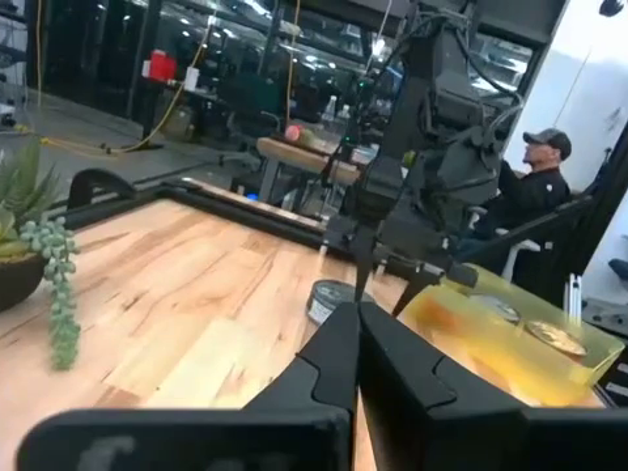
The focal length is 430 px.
Operator: I need to know which of pixel (590, 84) and pixel (483, 198) is farther from the camera.
Robot: pixel (590, 84)
Operator: Measure how far pixel (87, 195) and pixel (590, 84) are from each other. Roughly is fine.
Robot: 497 cm
Operator: Pixel (279, 315) and pixel (114, 45): which of them is farther from the lens?
Robot: pixel (114, 45)
Operator: I want to know how far pixel (279, 315) is from pixel (483, 198). Roughly is fine.
Robot: 27 cm
Operator: What's the distance from my viewpoint to pixel (601, 217)? Roughly is fine.
Robot: 69 cm
